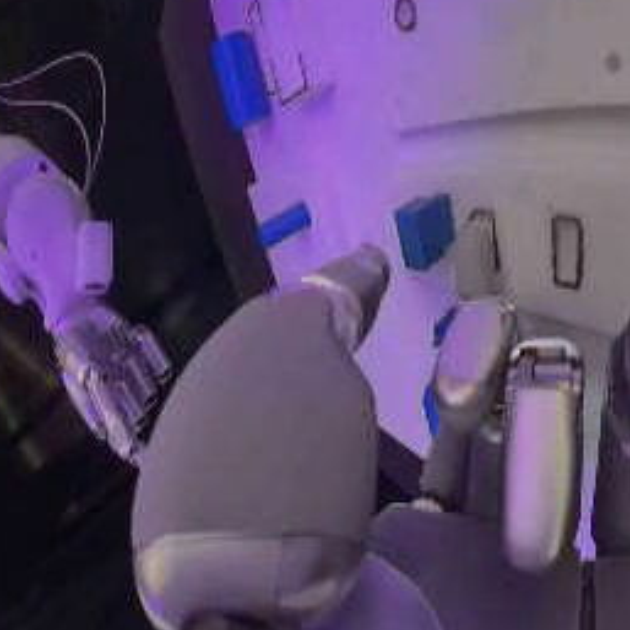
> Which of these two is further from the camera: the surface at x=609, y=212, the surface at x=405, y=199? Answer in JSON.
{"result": "surface at x=405, y=199"}
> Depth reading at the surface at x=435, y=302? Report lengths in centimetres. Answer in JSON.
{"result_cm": 17}
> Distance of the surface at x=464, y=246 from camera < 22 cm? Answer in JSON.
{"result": true}
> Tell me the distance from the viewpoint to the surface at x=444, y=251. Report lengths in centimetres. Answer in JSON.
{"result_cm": 13}
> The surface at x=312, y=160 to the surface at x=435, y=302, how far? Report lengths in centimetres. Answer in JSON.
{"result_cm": 12}
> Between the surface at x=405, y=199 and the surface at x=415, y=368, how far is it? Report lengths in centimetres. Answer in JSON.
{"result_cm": 10}
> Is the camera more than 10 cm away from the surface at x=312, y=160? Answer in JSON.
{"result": true}
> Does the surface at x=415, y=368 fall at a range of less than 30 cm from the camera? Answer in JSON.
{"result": true}
